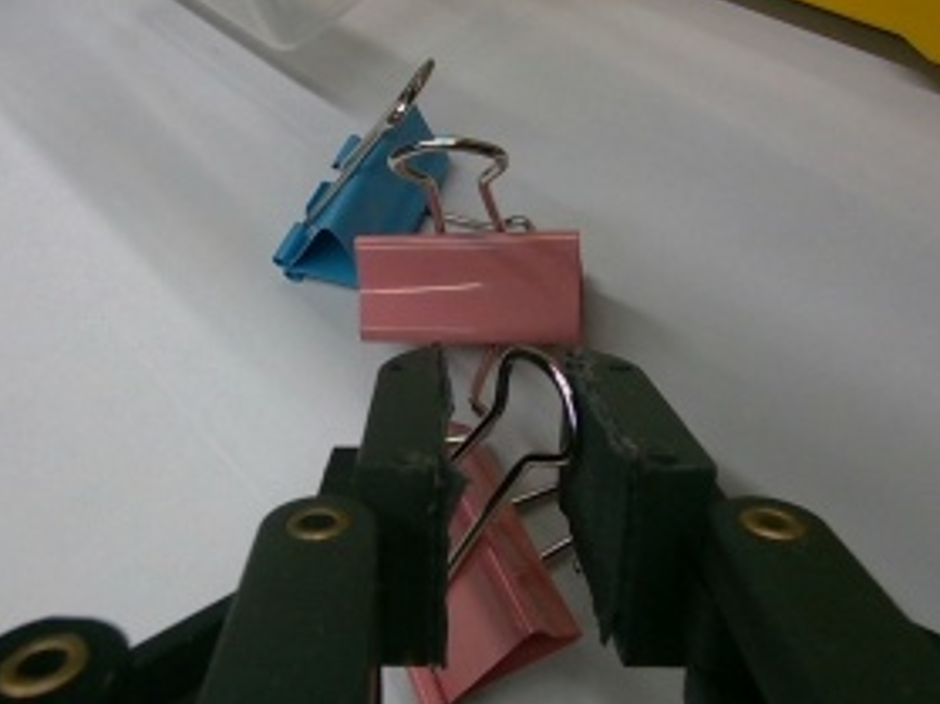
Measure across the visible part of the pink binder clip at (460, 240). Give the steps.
Real span ≈ 3.9 cm
Edge pixels: (358, 240), (577, 240)
Span in pixels = 577 - 358 = 219 px
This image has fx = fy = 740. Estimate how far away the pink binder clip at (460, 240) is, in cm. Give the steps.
Distance from the camera = focal length · real span / span in pixels = 740 · 3.9 / 219 = 13.2 cm
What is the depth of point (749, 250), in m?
0.152
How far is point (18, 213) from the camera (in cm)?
20.5
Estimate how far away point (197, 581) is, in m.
0.135
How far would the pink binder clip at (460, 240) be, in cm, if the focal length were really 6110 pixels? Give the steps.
Distance from the camera = focal length · real span / span in pixels = 6110 · 3.9 / 219 = 108.8 cm
